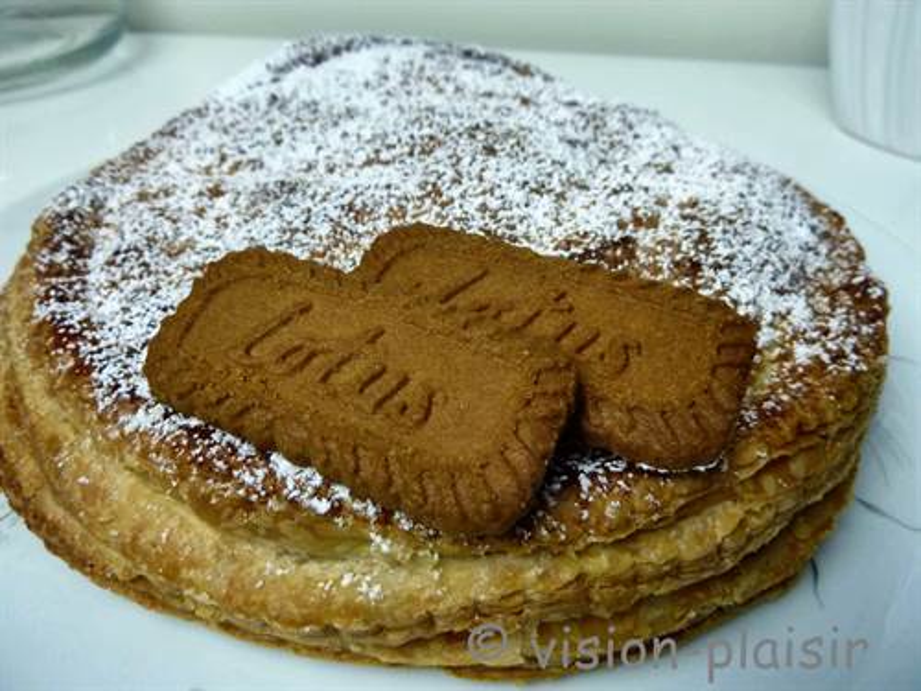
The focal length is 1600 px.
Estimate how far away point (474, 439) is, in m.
0.22
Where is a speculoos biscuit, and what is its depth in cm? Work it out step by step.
Pixel: (367, 389)
Endpoints: (168, 319), (547, 456)
Span in the image = √((547 - 168)² + (456 - 319)²) = 403 px
Physical span ≈ 5.8 cm
Distance from the camera = focal length × physical span / span in the image = 1600 × 5.8 / 403 = 23.0 cm
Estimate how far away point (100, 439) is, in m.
0.25
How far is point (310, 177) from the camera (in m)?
0.30
